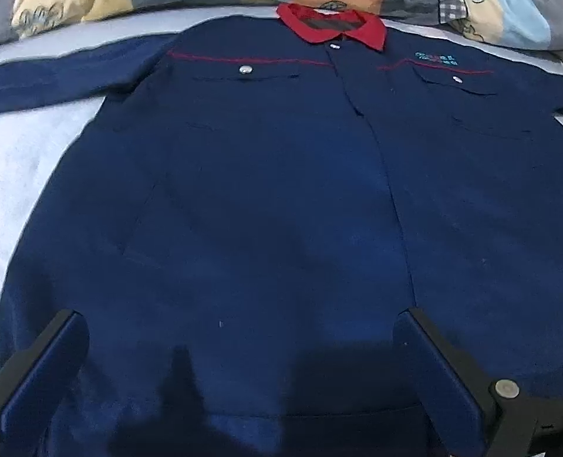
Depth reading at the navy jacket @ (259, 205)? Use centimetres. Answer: roughly 20.8 centimeters
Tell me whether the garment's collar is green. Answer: No, the collar is red.
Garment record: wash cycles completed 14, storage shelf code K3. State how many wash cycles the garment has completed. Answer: The garment has completed 14 wash cycles.
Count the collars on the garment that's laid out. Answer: One collar.
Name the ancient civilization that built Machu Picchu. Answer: Machu Picchu was built by the Inca civilization.
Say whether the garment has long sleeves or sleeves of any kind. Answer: Yes, it has sleeves.
